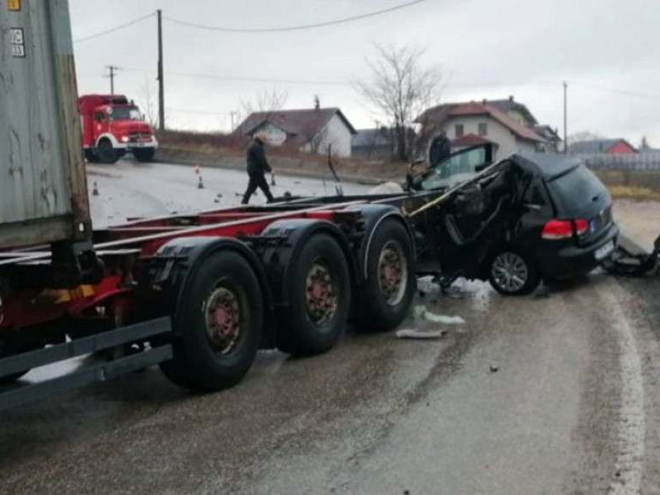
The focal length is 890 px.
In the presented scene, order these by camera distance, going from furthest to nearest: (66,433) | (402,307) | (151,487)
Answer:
1. (402,307)
2. (66,433)
3. (151,487)

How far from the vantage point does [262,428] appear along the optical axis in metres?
5.60

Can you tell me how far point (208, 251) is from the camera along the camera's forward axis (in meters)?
6.25

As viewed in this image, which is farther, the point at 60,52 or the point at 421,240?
the point at 421,240

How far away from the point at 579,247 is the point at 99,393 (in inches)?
222

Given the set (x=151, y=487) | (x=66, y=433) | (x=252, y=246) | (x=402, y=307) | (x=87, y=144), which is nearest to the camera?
(x=151, y=487)

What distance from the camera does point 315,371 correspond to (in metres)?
7.04

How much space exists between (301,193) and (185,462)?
18241 mm

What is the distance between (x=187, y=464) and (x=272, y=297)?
2230 millimetres

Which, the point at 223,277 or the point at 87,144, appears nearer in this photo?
the point at 223,277

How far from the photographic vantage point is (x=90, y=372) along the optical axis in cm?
539

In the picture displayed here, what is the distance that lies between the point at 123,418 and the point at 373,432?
5.66ft

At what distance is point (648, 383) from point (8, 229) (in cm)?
439

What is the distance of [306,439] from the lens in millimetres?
5334

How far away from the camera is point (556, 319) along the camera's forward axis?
28.6 ft

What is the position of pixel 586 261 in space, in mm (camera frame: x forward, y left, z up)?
(9965, -2875, -155)

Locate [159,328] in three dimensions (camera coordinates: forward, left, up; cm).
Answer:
(586, 112, -53)

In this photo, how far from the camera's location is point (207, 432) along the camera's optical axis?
555 cm

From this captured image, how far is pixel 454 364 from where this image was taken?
7.05 meters

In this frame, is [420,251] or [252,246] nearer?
[252,246]

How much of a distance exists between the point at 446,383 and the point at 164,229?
267 centimetres

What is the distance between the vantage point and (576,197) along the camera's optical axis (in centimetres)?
1017

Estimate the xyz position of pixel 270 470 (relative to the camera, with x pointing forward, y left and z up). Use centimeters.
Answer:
(484, 32, -121)
